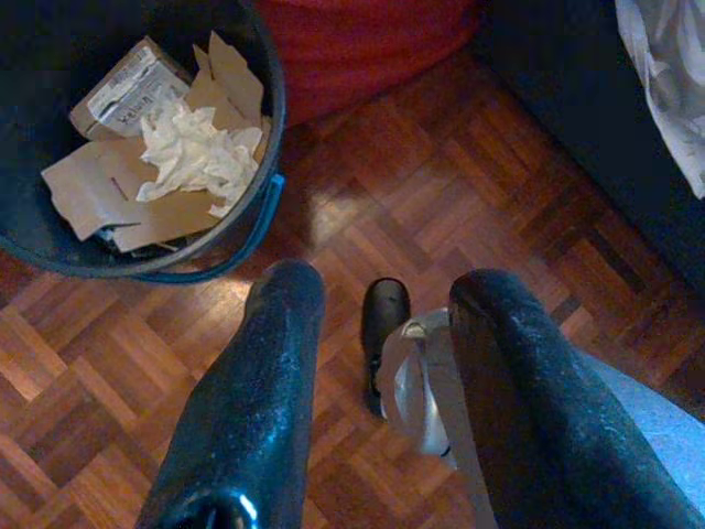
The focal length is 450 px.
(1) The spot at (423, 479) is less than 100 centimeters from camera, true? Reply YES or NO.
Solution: YES
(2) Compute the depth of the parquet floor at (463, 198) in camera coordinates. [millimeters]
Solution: 656 millimeters
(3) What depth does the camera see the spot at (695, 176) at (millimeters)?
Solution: 473 millimeters
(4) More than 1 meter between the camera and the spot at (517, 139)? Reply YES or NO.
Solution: NO
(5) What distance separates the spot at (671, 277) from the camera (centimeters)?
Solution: 66.6 centimeters
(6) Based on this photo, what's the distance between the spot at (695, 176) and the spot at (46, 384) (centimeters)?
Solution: 86.9 centimeters
